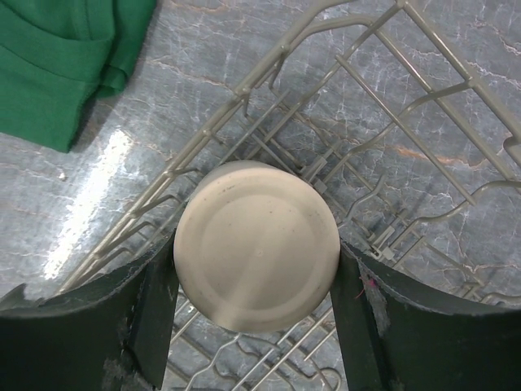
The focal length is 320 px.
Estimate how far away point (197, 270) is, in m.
0.118
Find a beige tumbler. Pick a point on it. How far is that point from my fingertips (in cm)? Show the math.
Where the fingertips would meet: pixel (255, 240), depth ≈ 14.9 cm
Beige tumbler: pixel (256, 244), depth ≈ 11.7 cm
Forward = object depth - fingertip depth = 11.7 - 14.9 = -3.2 cm
Right of the fingertips ≈ 0.1 cm
Down from the fingertips ≈ -0.3 cm
Distance = √(forward² + right² + down²) = √((-3.2)² + 0.1² + (-0.3)²) = 3.2 cm
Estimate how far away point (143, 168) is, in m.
0.257
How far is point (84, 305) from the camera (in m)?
0.086
